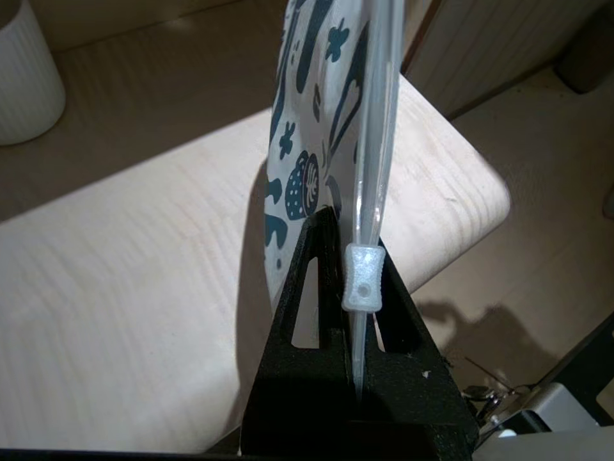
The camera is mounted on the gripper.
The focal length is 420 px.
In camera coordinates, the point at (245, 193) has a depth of 34.1 cm.
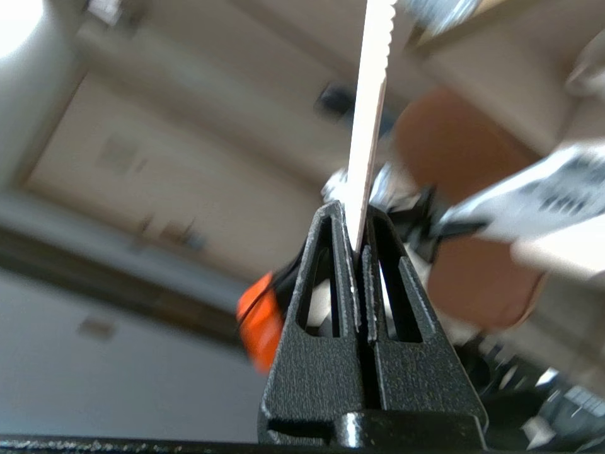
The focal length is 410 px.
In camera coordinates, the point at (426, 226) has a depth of 49.8 cm.
